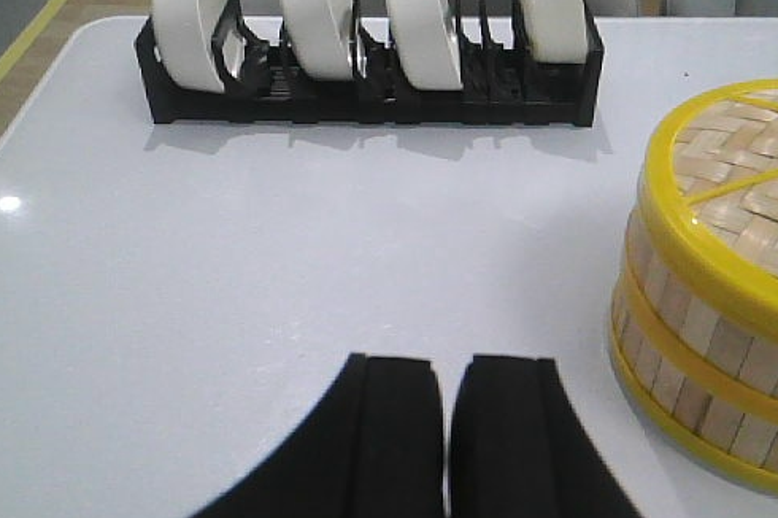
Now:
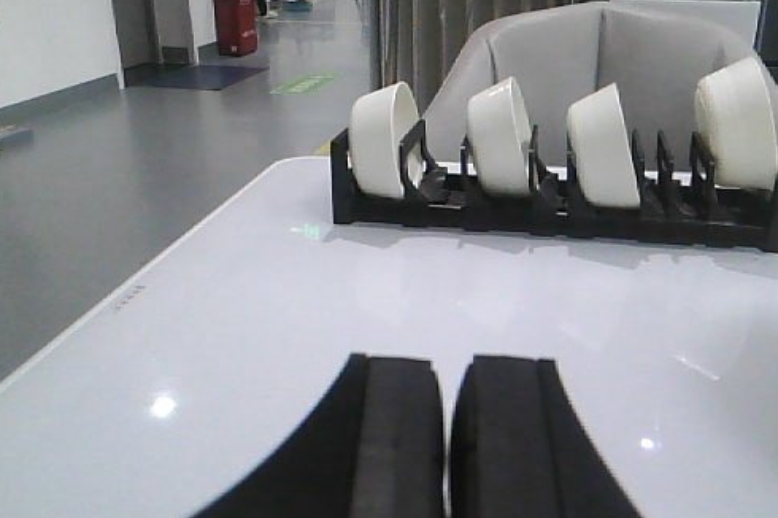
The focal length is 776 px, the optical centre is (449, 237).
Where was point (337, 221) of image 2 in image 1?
[157, 121]
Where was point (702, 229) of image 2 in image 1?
[520, 109]
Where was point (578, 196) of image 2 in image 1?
[403, 82]
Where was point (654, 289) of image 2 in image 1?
[476, 184]
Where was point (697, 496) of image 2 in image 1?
hidden
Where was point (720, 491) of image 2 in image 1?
hidden
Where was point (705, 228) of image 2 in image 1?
[523, 107]
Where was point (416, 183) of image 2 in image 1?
[236, 71]
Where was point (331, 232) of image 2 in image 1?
[152, 136]
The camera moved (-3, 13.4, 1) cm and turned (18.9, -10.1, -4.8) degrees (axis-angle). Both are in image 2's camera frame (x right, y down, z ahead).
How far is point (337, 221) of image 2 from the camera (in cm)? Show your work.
Match in image 1: (157, 121)
Lens distortion: small
With the camera's turn undone = (157, 121) rotated by (-18.9, 10.1, 4.8) degrees = (305, 362)
Shift in y = 362 - 221 = 141 px
Pixels from centre = 362 - 237 = 125 px
Depth = (focal length × move down - pixels from centre × move ahead) / shift = (776 × 13.4 - 125 × 1) / 141 = (10398.4 - 125) / 141 = 10273.4 / 141 = 72.9 cm
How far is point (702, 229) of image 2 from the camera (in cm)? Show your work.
Match in image 1: (520, 109)
Lens distortion: small
With the camera's turn undone = (520, 109) rotated by (-18.9, 10.1, 4.8) degrees = (663, 380)
Shift in y = 380 - 229 = 151 px
Pixels from centre = 380 - 237 = 143 px
Depth = (focal length × move down - pixels from centre × move ahead) / shift = (776 × 13.4 - 143 × 1) / 151 = (10398.4 - 143) / 151 = 10255.4 / 151 = 67.9 cm
